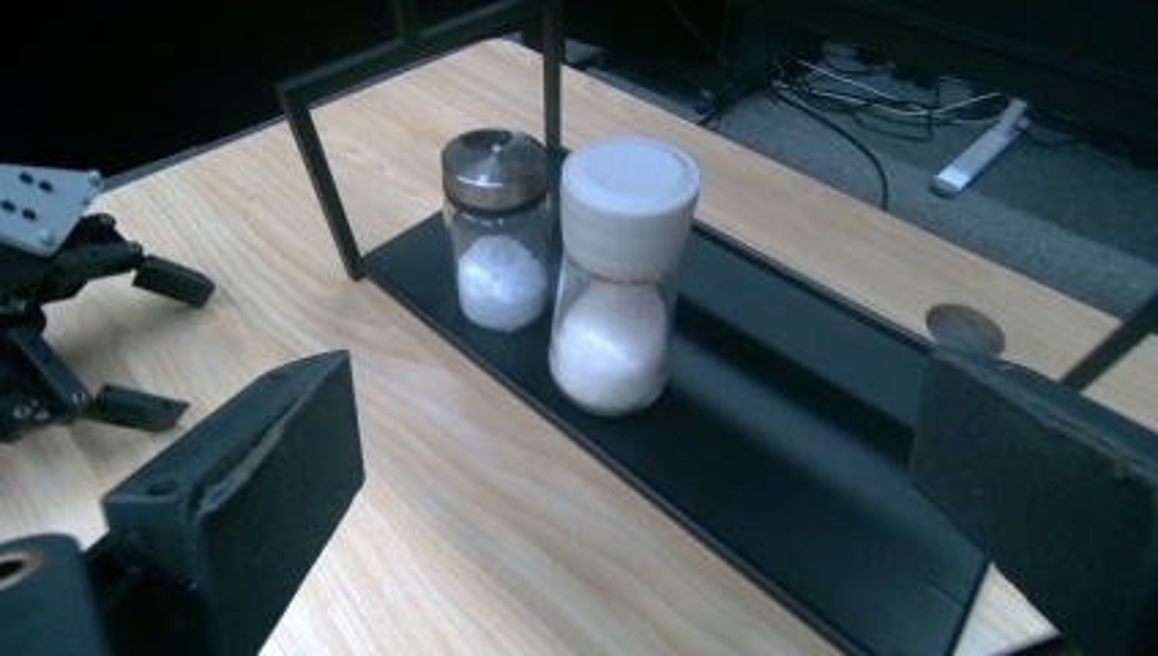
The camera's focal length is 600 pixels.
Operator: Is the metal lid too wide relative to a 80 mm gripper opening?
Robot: No
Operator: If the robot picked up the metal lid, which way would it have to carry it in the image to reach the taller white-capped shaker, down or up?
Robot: down
